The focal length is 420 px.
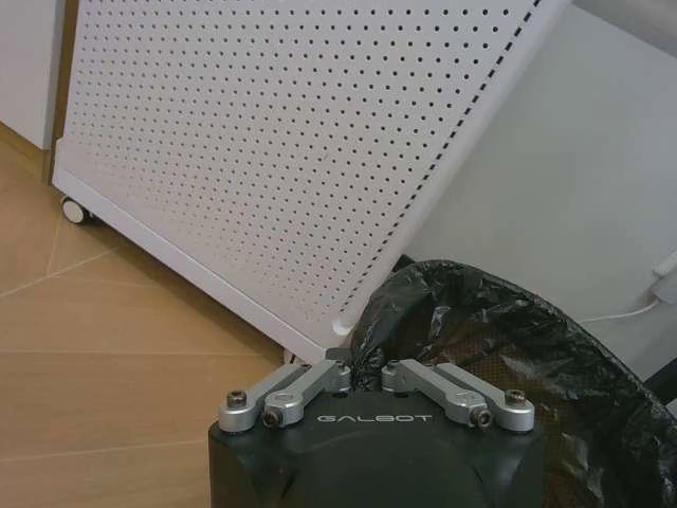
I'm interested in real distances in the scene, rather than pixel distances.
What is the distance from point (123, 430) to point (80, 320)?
0.606 feet

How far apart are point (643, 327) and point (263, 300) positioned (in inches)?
34.50

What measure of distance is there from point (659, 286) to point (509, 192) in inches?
14.57

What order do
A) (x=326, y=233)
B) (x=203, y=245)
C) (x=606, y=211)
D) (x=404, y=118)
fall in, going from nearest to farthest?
(x=404, y=118), (x=326, y=233), (x=203, y=245), (x=606, y=211)

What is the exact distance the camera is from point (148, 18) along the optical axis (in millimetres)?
526

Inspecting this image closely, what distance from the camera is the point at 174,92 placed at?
55.2cm

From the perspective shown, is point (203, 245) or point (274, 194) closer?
point (274, 194)

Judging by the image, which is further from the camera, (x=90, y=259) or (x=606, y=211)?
(x=606, y=211)

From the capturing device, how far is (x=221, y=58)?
51.1 cm

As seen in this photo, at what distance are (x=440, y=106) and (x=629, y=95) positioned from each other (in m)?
0.606

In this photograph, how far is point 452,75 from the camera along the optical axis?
43.1 cm

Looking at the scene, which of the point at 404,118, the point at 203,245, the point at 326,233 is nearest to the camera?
the point at 404,118

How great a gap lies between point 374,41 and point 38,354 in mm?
557

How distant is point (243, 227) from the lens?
1.941 feet

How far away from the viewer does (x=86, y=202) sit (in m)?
0.684

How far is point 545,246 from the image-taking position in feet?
3.164

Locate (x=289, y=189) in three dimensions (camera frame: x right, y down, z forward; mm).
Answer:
(-66, -91, 544)

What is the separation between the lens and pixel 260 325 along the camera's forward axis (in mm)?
647

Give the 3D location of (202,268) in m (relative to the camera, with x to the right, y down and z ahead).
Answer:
(-0.212, 0.012, 0.646)

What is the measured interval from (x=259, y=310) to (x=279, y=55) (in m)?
0.354

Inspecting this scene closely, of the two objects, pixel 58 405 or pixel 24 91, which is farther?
pixel 24 91

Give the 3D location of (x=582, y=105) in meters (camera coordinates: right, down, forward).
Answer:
(0.491, -0.314, 0.841)

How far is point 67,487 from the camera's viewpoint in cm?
43.6
